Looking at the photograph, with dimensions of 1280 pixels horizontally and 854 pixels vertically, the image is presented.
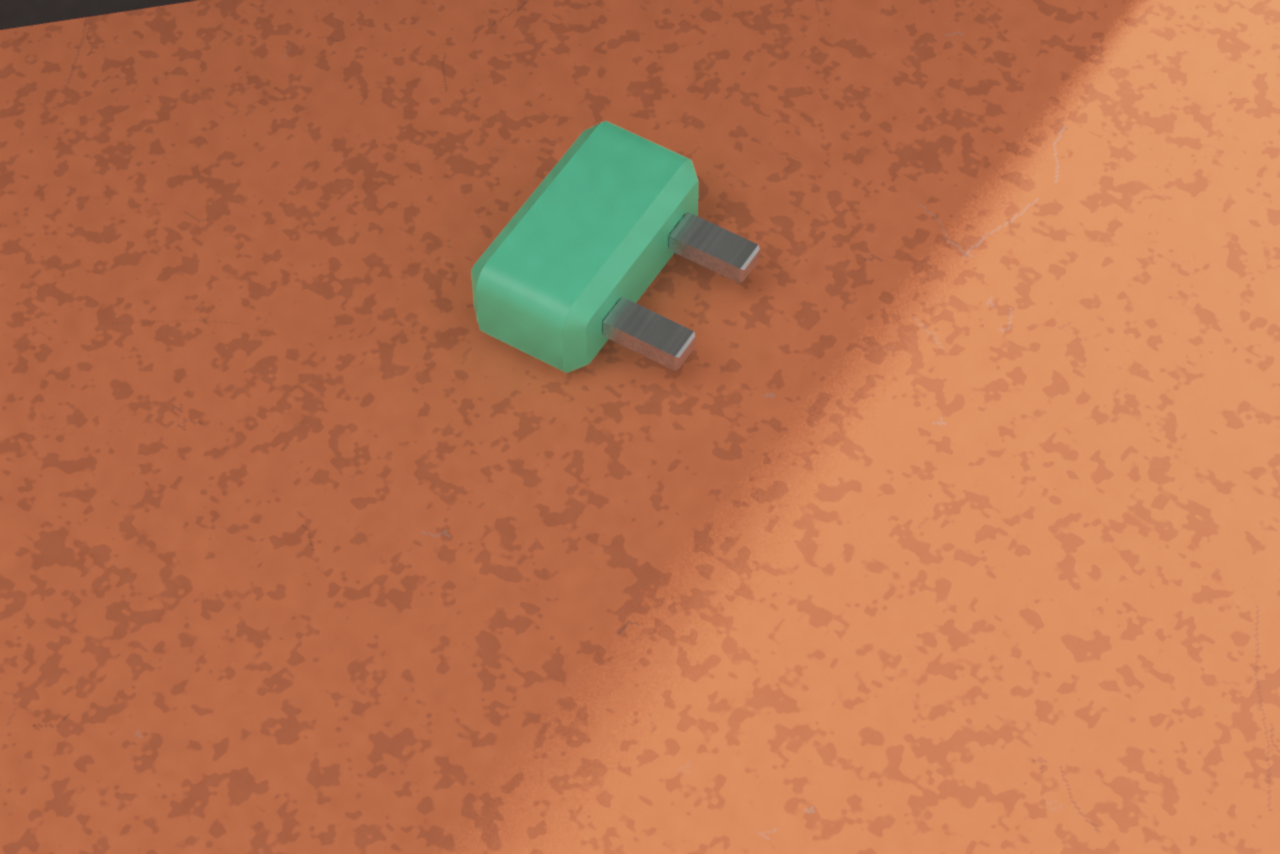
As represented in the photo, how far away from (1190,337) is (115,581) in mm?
188

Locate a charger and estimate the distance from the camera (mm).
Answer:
(601, 253), 447 mm

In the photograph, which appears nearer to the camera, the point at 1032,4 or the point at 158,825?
the point at 158,825

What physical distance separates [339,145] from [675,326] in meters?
0.08

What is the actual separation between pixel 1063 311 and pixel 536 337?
0.306 ft

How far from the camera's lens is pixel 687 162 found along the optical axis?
1.509 ft

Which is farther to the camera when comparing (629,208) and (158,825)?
(629,208)

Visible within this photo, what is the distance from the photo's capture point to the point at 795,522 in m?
0.44

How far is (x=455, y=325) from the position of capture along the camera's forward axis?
46.1 centimetres

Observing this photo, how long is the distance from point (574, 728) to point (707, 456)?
5.6cm

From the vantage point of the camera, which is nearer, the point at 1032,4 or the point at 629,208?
the point at 629,208

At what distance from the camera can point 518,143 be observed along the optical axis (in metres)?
0.48

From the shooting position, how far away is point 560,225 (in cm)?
45.1

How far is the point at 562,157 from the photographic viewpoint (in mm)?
463

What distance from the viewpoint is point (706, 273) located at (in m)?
0.47

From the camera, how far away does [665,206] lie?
45.5 centimetres

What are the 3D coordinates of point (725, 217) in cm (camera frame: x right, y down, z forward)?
(1.5, -3.8, 47.5)

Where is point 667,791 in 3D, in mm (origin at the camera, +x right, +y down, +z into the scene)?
(4, 56, 409)
